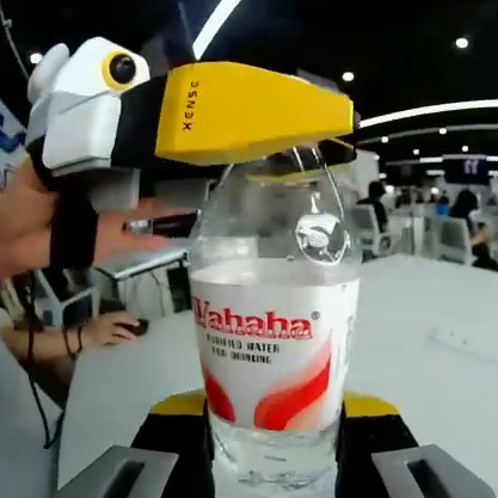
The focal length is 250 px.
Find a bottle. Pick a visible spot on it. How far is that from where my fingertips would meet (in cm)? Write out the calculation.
Where the fingertips would meet: at (293, 385), depth: about 12.8 cm
Bottle: at (274, 250), depth: about 6.3 cm
Forward = object depth - fingertip depth = 6.3 - 12.8 = -6.5 cm
Right of the fingertips: about -1.1 cm
Down from the fingertips: about -6.3 cm
Total distance = sqrt(forward^2 + right^2 + down^2) = sqrt((-6.5)^2 + (-1.1)^2 + (-6.3)^2) = 9.1 cm
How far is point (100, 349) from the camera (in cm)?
42.6
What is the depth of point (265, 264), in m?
0.06
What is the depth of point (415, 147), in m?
3.86
